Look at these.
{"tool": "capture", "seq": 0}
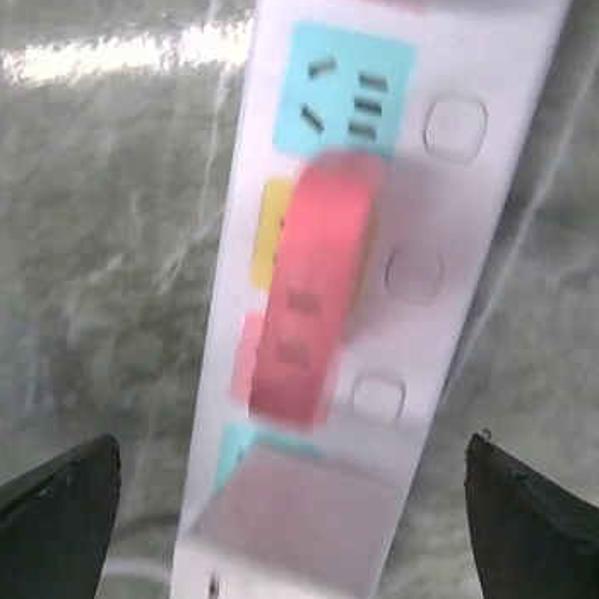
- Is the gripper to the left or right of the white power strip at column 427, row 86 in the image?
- left
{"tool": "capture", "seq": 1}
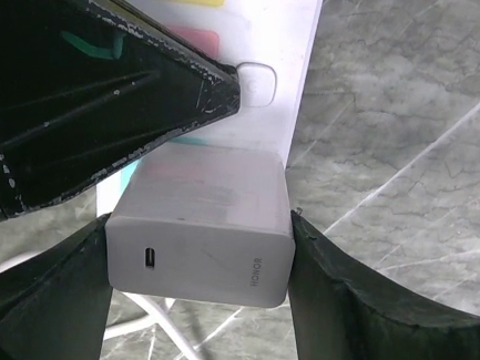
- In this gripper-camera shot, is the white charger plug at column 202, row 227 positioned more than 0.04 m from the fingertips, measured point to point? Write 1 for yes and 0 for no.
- 0
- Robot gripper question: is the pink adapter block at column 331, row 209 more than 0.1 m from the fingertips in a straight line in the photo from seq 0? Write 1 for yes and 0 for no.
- 0
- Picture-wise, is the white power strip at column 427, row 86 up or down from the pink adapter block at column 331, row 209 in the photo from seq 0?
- up
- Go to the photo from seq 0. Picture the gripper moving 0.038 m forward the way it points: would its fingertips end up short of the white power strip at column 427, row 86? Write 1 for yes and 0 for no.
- 1
